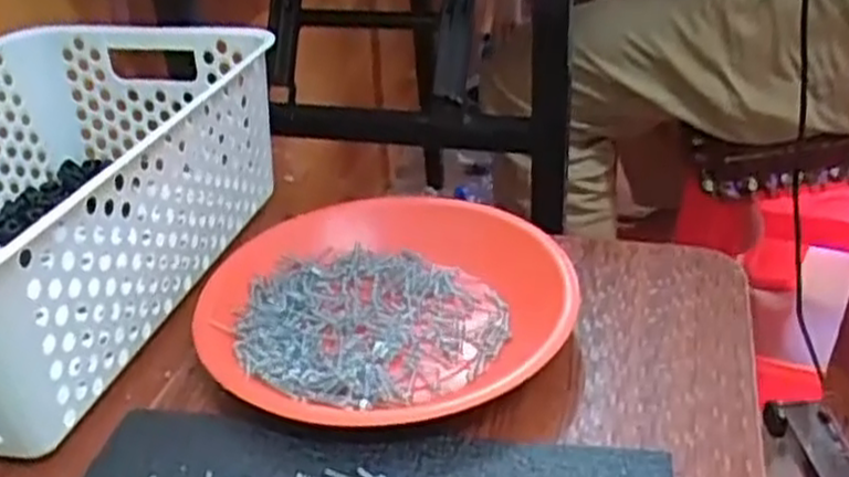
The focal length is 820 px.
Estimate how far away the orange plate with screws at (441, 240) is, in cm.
44.3
